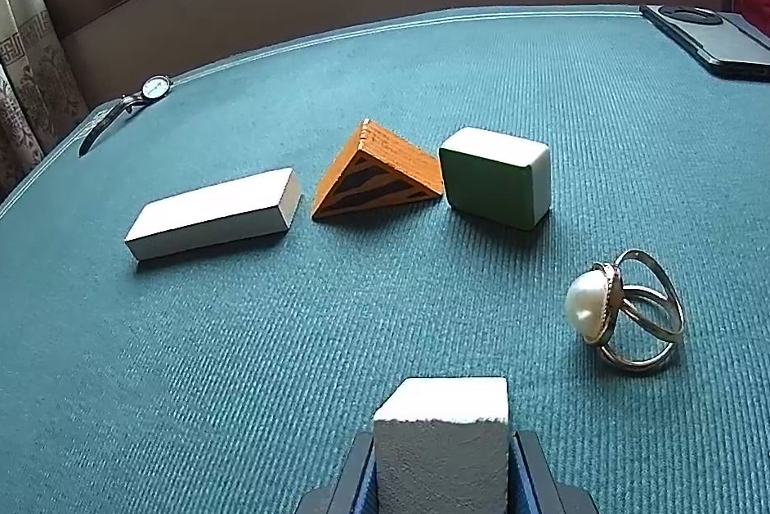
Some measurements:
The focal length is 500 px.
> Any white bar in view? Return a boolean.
true
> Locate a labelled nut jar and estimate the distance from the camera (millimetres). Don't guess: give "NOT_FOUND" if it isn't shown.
NOT_FOUND
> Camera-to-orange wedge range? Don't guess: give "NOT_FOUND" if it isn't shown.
201 millimetres
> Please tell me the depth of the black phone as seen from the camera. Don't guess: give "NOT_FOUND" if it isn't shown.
296 millimetres
